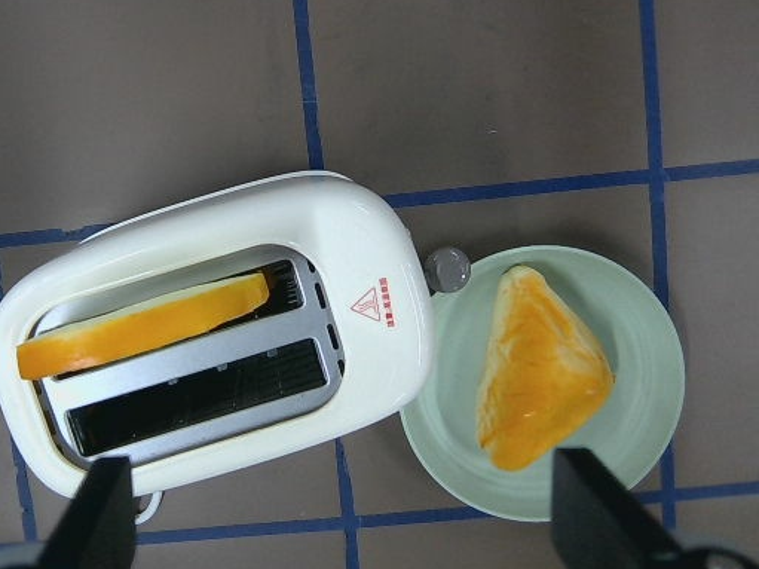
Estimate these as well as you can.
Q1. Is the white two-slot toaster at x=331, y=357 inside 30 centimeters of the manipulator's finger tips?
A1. Yes

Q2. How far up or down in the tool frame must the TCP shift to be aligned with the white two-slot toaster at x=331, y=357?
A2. Down 2.8 centimeters

